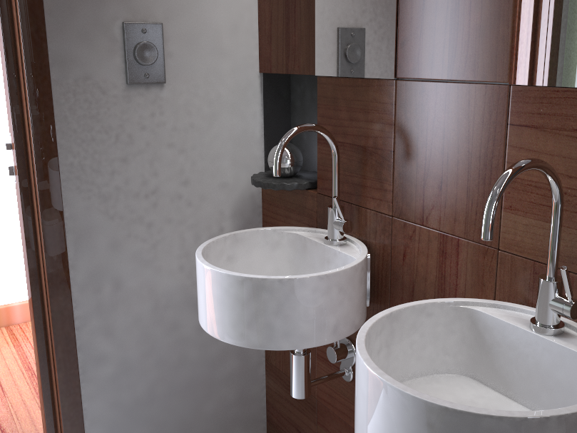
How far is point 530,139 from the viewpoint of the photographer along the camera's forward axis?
1127mm

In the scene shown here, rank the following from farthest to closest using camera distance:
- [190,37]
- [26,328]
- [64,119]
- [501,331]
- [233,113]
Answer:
[26,328], [233,113], [190,37], [64,119], [501,331]

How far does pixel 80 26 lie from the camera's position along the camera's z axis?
5.36 feet

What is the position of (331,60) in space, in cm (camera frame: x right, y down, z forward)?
(11, -40, 160)

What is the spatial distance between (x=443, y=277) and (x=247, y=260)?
57cm

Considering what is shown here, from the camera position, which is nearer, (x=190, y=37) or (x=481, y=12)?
(x=481, y=12)

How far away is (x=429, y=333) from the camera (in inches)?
47.8

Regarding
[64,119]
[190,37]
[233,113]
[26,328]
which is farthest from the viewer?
[26,328]

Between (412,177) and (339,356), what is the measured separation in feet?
1.81

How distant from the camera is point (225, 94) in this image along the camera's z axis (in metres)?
1.89

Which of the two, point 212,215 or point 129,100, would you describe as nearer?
point 129,100

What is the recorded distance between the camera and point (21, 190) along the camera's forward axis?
171 cm

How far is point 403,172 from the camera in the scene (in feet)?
4.70

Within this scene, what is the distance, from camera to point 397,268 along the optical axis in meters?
1.50

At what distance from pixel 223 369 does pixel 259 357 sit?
0.14 meters

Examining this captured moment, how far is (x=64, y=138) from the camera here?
5.48 feet

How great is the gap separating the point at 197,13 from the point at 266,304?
2.96ft

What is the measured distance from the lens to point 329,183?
169 centimetres

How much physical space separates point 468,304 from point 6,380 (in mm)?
2191

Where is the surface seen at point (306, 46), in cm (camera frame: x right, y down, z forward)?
(5, -46, 169)

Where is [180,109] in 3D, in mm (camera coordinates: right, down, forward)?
(-309, -307, 1822)

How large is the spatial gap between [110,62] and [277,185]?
0.55m
